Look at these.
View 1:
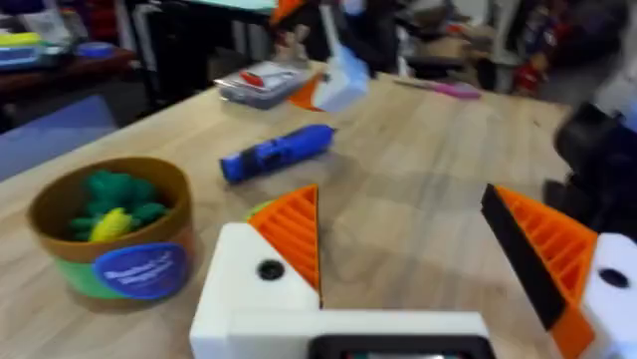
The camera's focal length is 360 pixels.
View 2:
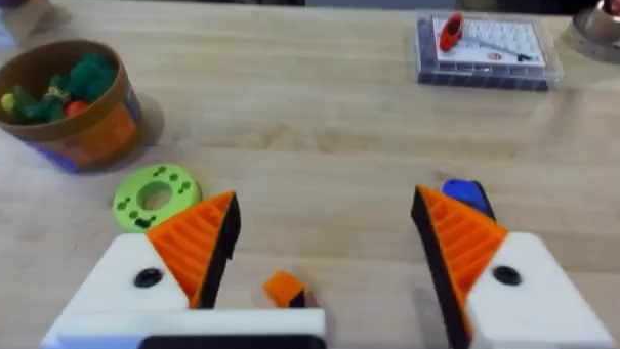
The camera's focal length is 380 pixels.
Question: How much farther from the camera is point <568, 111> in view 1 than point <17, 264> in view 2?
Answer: 39.5 cm

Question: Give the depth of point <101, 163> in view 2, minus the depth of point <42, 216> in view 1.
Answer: 14.0 cm

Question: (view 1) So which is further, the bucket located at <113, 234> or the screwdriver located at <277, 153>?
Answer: The screwdriver

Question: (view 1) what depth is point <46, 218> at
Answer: 32.2 cm

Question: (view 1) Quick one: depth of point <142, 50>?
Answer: 241.7 cm

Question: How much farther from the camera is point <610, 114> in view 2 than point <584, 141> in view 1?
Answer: 12.1 cm

